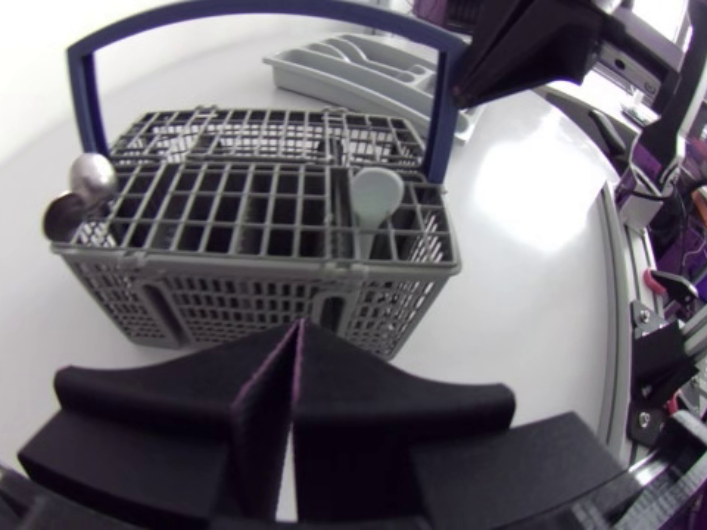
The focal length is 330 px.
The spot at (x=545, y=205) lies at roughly 414 millimetres from the camera.
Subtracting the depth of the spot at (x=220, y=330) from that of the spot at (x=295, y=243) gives -38 millimetres.
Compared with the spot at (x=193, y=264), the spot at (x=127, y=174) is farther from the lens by 22 millimetres.
